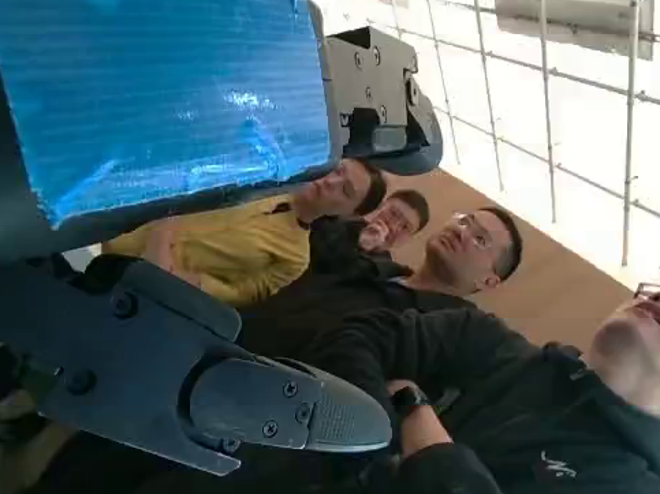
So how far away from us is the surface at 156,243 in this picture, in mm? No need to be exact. 1167
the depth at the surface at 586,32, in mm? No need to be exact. 2979
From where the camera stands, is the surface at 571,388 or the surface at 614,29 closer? surface at 571,388
